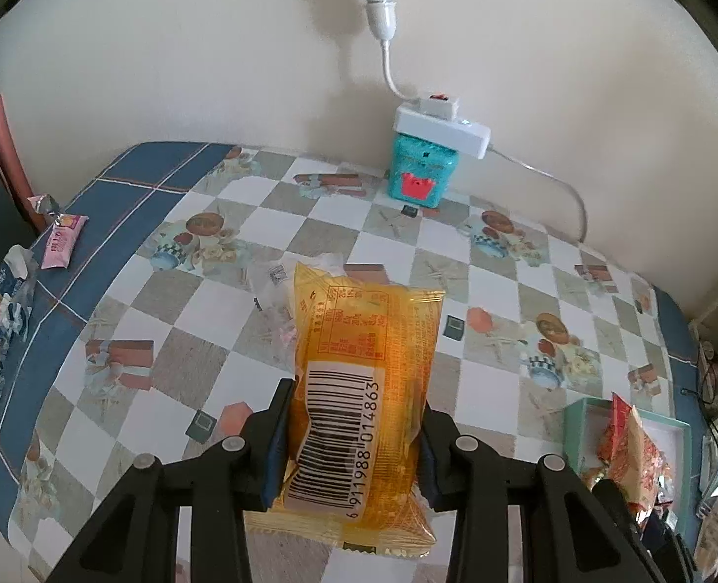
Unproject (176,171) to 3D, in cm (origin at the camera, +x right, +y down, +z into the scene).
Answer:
(-29.2, -20.0, 40.1)

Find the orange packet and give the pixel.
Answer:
(362,390)

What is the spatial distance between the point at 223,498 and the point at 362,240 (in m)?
0.312

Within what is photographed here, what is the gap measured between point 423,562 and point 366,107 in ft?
1.689

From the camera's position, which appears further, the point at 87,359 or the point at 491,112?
the point at 491,112

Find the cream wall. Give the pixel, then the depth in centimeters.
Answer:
(199,69), 34.8 centimeters

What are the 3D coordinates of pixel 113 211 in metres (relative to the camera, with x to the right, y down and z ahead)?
(-0.370, -0.130, 0.338)

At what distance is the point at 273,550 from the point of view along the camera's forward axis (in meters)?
0.153

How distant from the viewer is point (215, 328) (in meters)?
0.256

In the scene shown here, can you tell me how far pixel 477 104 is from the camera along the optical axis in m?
0.324

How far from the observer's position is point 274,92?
0.377 meters

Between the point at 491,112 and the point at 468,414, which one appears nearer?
the point at 468,414

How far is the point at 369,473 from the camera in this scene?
8.0cm

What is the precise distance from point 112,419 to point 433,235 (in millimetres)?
404

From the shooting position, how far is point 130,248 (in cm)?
29.8

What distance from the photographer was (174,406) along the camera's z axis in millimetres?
206

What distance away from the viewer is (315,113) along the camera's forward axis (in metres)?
0.394

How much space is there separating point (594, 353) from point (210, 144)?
0.679m

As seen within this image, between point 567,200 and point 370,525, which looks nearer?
point 370,525

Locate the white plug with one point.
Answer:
(379, 1)
